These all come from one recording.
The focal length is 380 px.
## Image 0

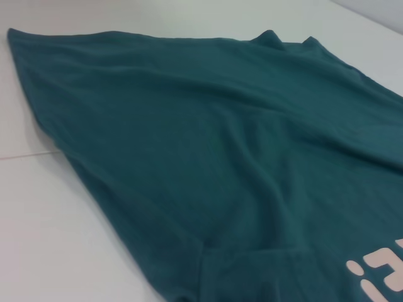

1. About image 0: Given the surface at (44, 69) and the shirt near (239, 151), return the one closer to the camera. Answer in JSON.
{"estimate": "shirt near (239, 151)"}
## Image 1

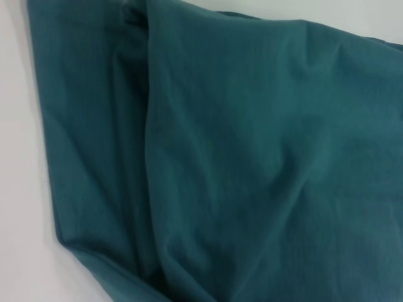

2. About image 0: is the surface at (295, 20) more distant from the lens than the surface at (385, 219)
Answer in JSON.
{"estimate": true}
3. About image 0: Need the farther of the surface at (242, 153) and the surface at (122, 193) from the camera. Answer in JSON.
{"estimate": "surface at (242, 153)"}
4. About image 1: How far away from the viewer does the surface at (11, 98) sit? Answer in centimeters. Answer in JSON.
{"estimate_cm": 19.4}
